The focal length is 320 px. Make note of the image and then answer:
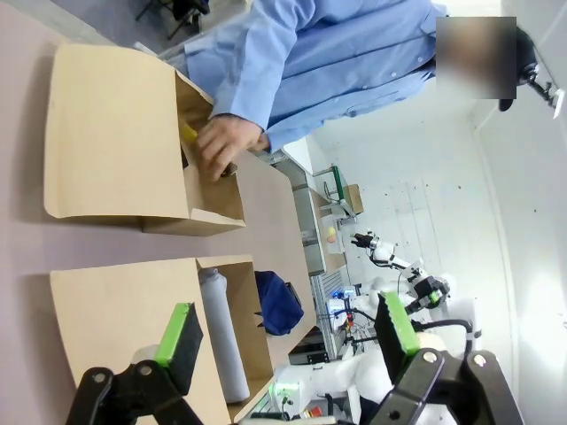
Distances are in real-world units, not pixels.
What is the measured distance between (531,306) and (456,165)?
6.201 feet

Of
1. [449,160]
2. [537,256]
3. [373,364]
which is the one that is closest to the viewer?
[373,364]

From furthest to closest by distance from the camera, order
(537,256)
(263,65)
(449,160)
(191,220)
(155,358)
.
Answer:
1. (449,160)
2. (537,256)
3. (263,65)
4. (191,220)
5. (155,358)

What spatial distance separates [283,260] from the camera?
972 mm

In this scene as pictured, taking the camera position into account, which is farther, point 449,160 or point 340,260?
point 449,160

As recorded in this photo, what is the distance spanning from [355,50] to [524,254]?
10.906 feet

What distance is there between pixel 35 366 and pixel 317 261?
2191 mm

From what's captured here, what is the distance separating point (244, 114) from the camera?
51.1cm

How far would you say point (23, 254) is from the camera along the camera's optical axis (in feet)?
0.799

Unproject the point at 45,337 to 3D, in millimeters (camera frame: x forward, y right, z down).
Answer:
(243, -238, 121)

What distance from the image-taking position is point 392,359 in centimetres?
10.8

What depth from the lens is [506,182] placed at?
298.3cm

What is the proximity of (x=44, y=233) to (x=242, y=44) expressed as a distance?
0.435 metres

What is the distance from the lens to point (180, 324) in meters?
0.115

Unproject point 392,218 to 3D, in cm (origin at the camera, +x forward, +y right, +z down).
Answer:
(365.4, 128.4, 1.2)

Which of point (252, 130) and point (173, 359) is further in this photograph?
point (252, 130)

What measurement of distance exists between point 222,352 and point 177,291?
12.8cm

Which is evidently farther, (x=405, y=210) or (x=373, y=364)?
(x=405, y=210)

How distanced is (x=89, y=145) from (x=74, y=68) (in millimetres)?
105

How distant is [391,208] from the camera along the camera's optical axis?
367.3 cm

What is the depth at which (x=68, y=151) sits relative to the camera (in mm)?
284

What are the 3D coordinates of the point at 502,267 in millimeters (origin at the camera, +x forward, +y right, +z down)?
(3112, 2561, 591)

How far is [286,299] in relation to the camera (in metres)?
0.762
